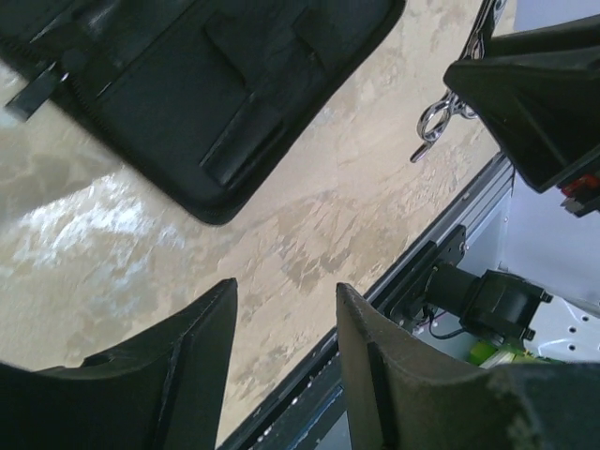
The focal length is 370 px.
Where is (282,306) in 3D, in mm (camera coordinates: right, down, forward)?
(-21, 71, 331)

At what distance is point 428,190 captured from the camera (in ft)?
1.52

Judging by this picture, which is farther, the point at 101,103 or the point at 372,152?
the point at 372,152

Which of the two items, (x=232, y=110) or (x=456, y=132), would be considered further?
(x=456, y=132)

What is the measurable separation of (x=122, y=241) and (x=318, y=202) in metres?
0.16

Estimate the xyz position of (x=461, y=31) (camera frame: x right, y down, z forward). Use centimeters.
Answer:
(16.9, -21.3, 39.2)

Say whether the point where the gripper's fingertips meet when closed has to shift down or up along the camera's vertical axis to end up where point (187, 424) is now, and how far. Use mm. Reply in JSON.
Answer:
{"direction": "down", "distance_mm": 21}

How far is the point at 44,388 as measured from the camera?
0.04m

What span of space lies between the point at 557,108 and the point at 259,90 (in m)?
0.15

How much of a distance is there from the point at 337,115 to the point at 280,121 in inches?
3.62

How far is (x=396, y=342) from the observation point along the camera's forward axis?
0.279 feet

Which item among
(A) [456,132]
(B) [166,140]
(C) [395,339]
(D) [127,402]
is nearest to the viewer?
(D) [127,402]

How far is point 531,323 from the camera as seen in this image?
1.353ft

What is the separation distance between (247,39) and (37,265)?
0.531 ft

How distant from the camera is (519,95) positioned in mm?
163

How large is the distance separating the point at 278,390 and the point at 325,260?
5.70 inches

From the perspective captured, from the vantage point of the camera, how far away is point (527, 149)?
17.5cm

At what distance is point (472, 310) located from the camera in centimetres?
45.7

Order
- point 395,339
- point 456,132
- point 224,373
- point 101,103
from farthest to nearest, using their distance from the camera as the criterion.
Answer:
point 456,132 > point 101,103 > point 224,373 > point 395,339

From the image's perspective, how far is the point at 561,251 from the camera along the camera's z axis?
2.240 ft

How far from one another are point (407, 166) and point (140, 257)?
11.58 inches

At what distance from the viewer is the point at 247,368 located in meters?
0.33

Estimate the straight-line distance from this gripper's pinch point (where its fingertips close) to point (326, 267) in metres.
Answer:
0.21

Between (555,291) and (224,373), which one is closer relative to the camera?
(224,373)

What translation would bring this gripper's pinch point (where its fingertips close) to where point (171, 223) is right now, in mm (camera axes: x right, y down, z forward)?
(-76, -27, 78)

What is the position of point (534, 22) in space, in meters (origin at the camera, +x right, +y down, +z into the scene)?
(0.318, -0.285, 0.503)

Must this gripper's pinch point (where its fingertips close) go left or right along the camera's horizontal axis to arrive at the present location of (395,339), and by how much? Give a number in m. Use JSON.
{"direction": "right", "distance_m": 0.029}
